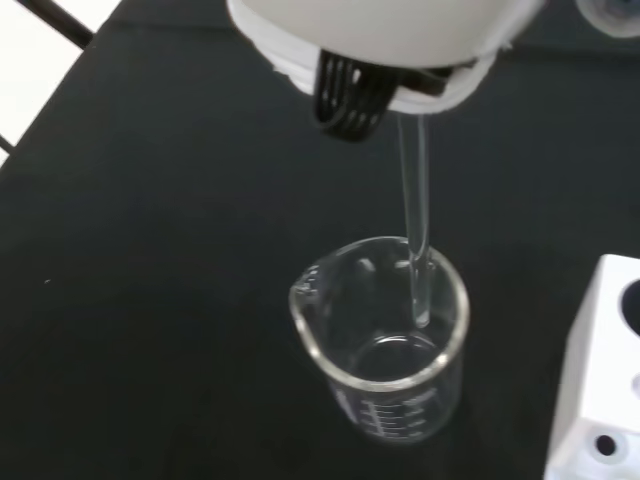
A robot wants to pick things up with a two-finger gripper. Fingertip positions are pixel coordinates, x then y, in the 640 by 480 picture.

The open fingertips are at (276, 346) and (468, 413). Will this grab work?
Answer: Yes

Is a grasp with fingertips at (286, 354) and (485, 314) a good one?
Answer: Yes

